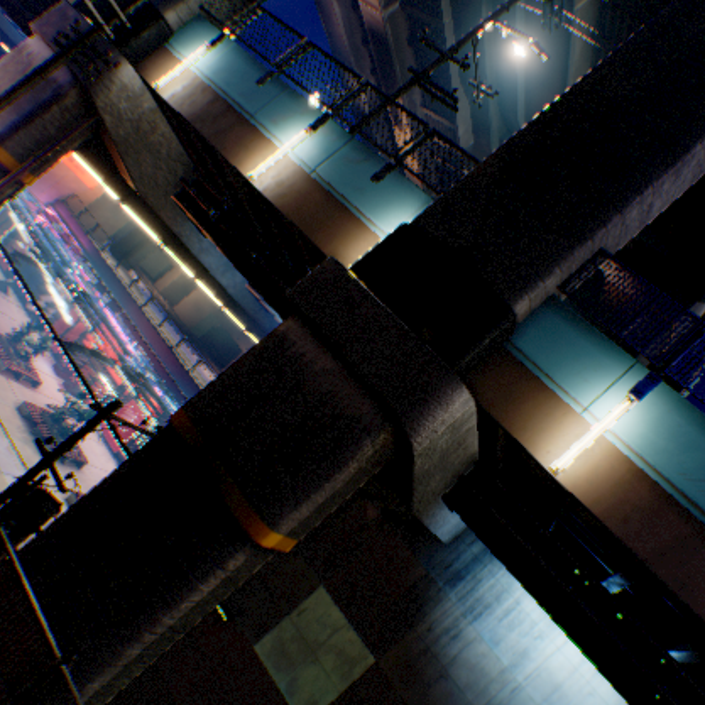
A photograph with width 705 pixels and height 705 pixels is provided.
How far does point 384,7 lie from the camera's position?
31.4m

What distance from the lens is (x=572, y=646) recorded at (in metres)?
14.7

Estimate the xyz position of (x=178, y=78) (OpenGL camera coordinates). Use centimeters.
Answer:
(-473, 751, -1662)

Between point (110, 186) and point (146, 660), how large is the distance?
1564 centimetres

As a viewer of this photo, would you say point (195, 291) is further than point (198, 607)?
Yes

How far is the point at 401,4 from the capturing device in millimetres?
31908

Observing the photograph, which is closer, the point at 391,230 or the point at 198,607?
the point at 198,607

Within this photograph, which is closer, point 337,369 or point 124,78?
point 337,369

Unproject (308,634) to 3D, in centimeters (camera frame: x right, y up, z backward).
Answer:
(-140, -933, -1707)

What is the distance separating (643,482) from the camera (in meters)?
8.30

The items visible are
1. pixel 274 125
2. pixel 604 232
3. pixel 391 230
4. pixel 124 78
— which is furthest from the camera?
pixel 124 78

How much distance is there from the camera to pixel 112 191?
20.7 m

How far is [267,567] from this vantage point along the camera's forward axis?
18.5m

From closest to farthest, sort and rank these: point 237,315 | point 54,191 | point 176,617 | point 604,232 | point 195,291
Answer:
point 176,617, point 604,232, point 237,315, point 54,191, point 195,291

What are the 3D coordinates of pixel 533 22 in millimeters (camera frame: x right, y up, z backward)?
(7853, 13845, -24015)

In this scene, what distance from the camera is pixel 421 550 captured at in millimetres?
17199

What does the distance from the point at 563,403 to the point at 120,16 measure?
478 inches

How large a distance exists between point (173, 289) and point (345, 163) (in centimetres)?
6271

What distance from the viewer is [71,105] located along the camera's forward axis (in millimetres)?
16907

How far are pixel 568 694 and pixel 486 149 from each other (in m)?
27.5

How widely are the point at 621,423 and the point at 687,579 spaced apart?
2.63 meters

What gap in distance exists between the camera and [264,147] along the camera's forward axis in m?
14.4

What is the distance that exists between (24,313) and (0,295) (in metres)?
1.92
